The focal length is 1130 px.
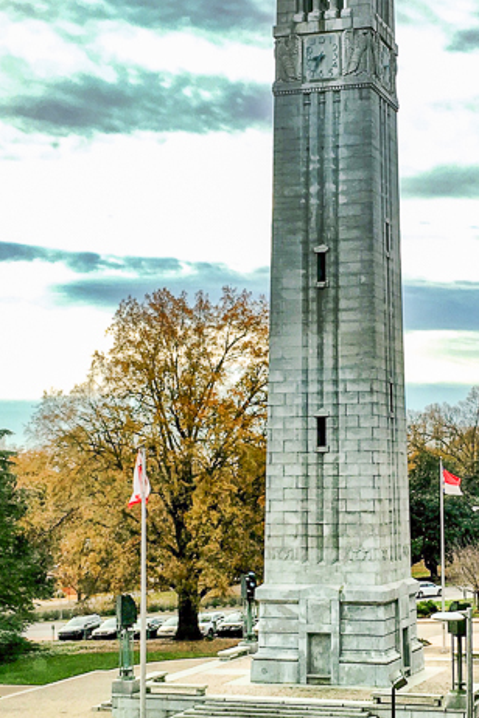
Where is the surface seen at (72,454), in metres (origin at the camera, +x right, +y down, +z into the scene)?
(-8.39, 4.77, 57.20)

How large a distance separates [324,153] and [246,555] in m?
21.2

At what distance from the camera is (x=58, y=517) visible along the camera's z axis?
187 ft

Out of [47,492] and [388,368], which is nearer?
[388,368]

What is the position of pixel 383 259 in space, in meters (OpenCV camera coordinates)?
(5.17, -3.58, 40.65)

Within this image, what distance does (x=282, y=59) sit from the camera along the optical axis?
4173 cm

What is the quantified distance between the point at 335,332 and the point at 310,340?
3.12 feet

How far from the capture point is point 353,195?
40.0 m

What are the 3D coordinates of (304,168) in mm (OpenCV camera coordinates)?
(2332, -6827, 40928)

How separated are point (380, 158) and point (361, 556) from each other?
562 inches

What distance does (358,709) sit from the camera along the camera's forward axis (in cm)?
3421

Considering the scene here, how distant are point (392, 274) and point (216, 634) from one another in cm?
2657

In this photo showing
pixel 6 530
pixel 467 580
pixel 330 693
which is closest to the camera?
pixel 330 693

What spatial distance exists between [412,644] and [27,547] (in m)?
21.6

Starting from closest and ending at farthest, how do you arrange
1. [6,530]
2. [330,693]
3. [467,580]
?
[330,693] < [6,530] < [467,580]

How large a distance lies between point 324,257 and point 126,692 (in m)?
16.4

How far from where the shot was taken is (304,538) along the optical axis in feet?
128

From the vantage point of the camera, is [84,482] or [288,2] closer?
[288,2]

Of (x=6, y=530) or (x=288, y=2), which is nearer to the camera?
(x=288, y=2)

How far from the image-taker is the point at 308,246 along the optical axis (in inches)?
1597

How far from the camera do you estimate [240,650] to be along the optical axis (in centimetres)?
4917

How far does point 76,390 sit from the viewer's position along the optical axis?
194 feet

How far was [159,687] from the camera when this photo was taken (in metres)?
37.8
